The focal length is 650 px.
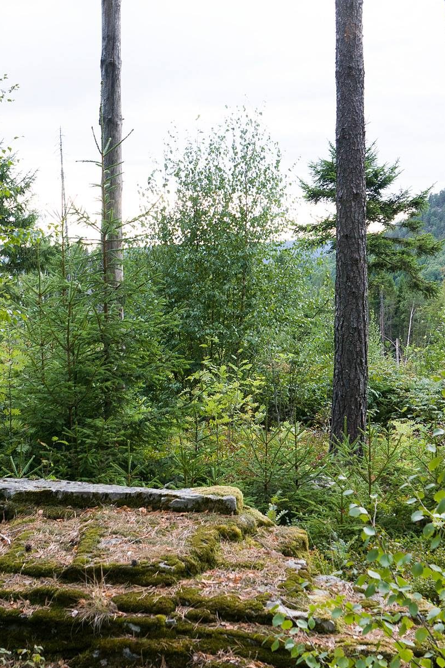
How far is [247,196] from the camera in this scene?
16.9 meters

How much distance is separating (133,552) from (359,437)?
4667mm

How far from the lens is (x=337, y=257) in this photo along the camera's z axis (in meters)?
8.63

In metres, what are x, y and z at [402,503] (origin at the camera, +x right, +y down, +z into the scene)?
(1.69, 1.60, 6.23)

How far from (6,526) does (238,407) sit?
14.2 ft

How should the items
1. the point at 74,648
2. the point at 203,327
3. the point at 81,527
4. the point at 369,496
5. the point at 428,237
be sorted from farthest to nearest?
the point at 428,237 > the point at 203,327 > the point at 369,496 > the point at 81,527 > the point at 74,648

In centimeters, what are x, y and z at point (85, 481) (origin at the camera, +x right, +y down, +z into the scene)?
(-129, 139, 601)

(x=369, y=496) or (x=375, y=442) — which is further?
(x=375, y=442)

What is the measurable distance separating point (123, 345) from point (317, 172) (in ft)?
46.1

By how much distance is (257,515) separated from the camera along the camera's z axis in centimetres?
513

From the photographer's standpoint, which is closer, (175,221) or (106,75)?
(106,75)

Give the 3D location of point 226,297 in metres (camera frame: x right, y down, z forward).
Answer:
(0.07, -0.88, 15.62)

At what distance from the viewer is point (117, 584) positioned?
389 centimetres

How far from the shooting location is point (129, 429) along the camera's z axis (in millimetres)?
6330

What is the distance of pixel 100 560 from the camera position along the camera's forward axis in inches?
159

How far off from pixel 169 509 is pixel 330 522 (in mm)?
1520

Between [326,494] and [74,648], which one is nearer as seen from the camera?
[74,648]

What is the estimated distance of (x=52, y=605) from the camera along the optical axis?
368 cm

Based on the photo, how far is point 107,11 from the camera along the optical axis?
888cm

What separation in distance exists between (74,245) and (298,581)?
3924 millimetres

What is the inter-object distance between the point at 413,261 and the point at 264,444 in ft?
48.2

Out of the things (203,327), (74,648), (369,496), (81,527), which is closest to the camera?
(74,648)

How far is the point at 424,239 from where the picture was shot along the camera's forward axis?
782 inches
